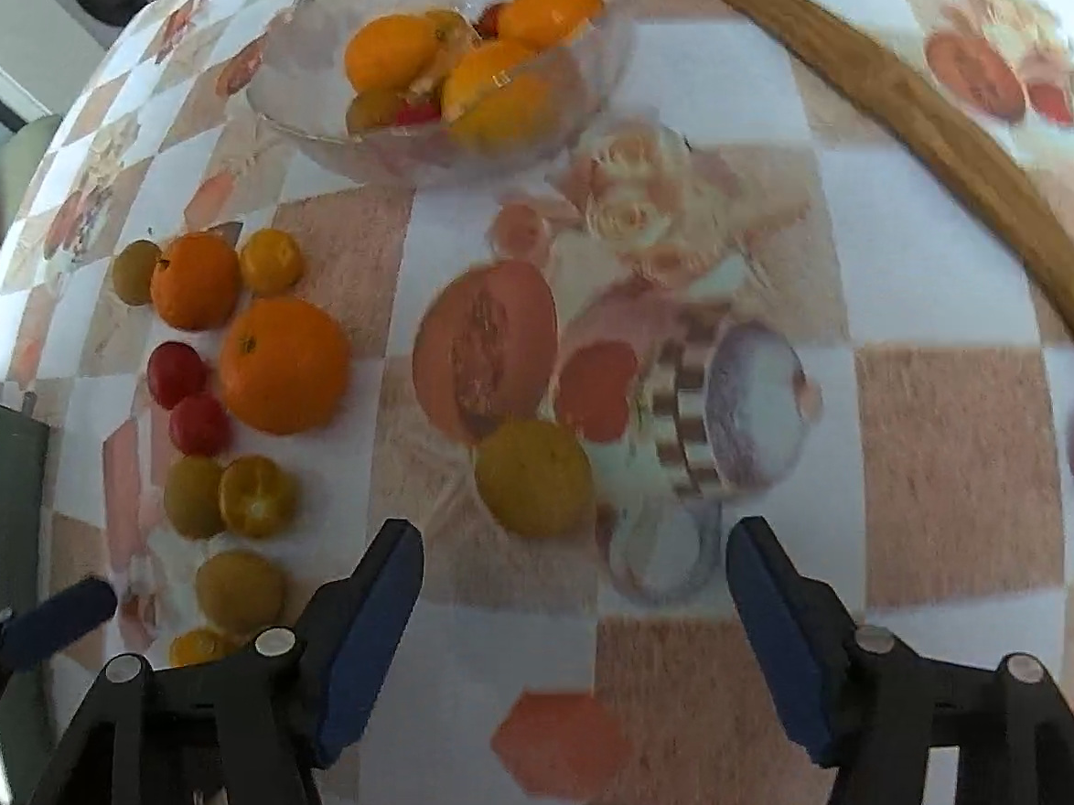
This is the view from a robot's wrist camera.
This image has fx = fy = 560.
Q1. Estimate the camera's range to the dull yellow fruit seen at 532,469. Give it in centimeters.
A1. roughly 11.4 centimeters

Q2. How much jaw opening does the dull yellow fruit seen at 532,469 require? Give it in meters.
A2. roughly 0.025 meters

